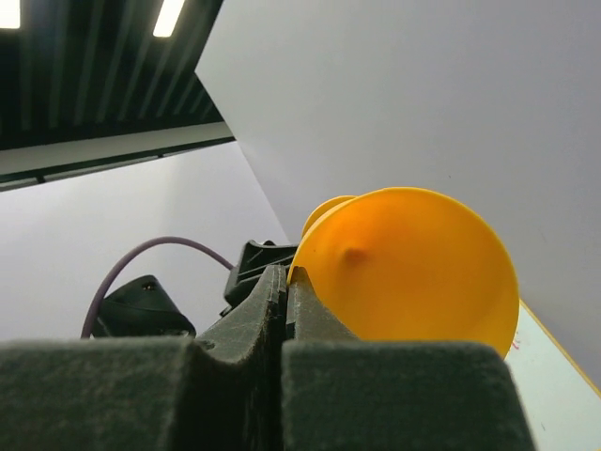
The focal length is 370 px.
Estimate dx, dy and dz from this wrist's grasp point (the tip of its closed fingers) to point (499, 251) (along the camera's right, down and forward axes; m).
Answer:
(0.091, -0.009, 0.011)

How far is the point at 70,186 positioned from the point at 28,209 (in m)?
0.104

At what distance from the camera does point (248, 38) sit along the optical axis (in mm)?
984

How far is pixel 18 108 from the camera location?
221.0 cm

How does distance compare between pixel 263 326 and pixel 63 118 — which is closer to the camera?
pixel 263 326

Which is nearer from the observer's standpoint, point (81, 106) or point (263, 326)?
point (263, 326)

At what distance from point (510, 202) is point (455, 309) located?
571 millimetres

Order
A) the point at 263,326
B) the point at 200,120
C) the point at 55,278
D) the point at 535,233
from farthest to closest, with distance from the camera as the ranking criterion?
the point at 200,120, the point at 55,278, the point at 535,233, the point at 263,326

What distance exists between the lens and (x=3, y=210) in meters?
0.801

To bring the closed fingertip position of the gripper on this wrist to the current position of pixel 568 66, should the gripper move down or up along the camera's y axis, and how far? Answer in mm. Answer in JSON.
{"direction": "up", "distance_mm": 259}

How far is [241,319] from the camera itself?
9.0 cm

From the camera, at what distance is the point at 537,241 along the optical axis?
2.116ft

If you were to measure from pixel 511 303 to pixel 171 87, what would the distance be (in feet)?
9.785

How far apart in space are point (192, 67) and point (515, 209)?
2547mm

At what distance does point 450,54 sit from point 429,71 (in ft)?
0.154

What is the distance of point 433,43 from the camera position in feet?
2.122

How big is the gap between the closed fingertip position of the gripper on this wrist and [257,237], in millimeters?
975

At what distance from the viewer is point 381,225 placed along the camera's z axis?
0.183 m

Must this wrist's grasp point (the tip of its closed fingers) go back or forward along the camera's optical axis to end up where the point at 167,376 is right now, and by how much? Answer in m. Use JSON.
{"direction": "back", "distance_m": 0.116}

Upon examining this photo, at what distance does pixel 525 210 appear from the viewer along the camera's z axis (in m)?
0.643

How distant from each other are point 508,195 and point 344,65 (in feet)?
1.413

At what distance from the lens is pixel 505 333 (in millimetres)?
156

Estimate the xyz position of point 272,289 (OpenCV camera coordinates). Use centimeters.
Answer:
(-1.0, 1.9, 11.5)

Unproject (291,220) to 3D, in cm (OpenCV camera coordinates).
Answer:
(-3.6, -2.4, 113.4)

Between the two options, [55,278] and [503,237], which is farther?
[55,278]

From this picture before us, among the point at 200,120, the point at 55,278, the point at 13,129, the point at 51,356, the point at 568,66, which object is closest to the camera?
the point at 51,356

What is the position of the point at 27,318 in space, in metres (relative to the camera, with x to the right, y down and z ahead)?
(-0.568, 0.187, 0.749)
